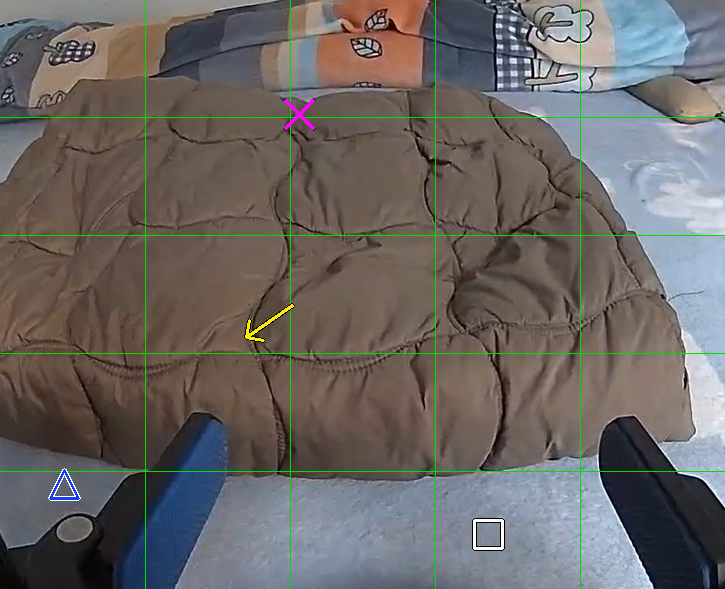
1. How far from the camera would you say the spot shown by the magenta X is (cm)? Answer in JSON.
{"value_cm": 42.7}
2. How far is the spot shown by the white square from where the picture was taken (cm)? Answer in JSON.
{"value_cm": 23.7}
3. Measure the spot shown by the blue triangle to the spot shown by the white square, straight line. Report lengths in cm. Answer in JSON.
{"value_cm": 24.2}
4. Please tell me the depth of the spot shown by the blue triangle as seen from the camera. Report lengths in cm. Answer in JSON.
{"value_cm": 26.5}
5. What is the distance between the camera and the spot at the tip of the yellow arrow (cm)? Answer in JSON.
{"value_cm": 26.4}
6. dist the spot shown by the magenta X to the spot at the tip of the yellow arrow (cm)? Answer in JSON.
{"value_cm": 23.8}
